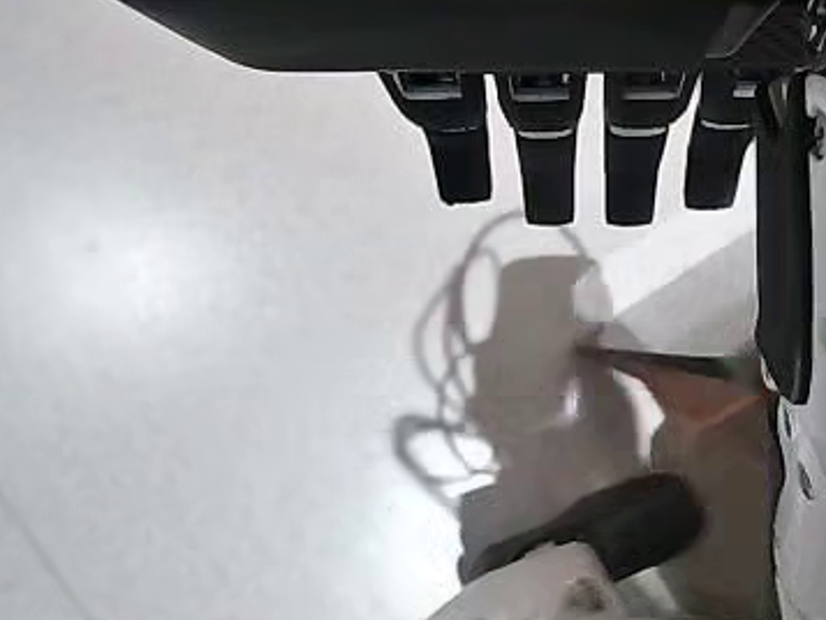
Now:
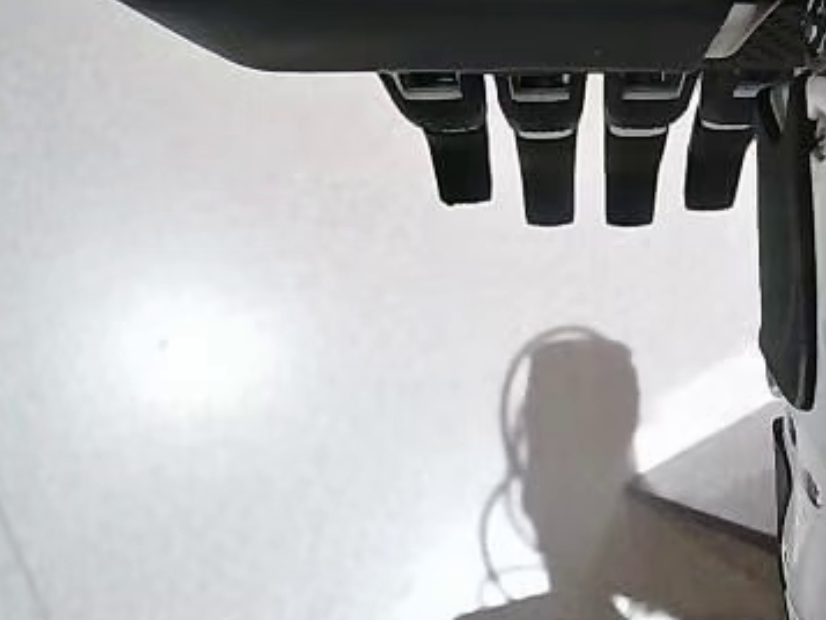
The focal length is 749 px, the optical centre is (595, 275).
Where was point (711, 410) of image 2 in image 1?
[649, 272]
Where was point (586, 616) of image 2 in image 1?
[545, 467]
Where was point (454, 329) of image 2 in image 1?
[392, 212]
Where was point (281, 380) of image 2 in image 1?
[221, 275]
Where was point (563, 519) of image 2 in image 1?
[516, 383]
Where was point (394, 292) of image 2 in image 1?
[326, 180]
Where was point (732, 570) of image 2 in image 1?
[676, 414]
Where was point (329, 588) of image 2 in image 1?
[297, 466]
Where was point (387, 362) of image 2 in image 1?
[328, 249]
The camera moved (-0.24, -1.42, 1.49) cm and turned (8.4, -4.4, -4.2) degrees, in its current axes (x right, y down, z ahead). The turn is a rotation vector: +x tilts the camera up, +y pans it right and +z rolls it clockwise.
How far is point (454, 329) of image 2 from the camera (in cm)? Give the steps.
Same point in image 1: (392, 212)
Lens distortion: small
With the camera's turn undone = (392, 212) rotated by (-8.4, 4.4, 4.2) degrees = (454, 310)
Parallax in y = 310 - 329 = -19 px
Pixels from centre = 310 - 275 = 35 px
Depth = (focal length * move down - pixels from centre * move ahead) / parallax = (749 * (-1.42) - 35 * 1.49) / (-19) = (-1063.58 - 52.15) / (-19) = -1115.73 / (-19) = 58.7 cm
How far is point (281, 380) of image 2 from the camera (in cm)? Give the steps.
Same point in image 1: (221, 275)
Lens distortion: small
With the camera's turn undone = (221, 275) rotated by (-8.4, 4.4, 4.2) degrees = (285, 359)
Parallax in y = 359 - 380 = -21 px
Pixels from centre = 359 - 275 = 84 px
Depth = (focal length * move down - pixels from centre * move ahead) / parallax = (749 * (-1.42) - 84 * 1.49) / (-21) = (-1063.58 - 125.16) / (-21) = -1188.74 / (-21) = 56.6 cm
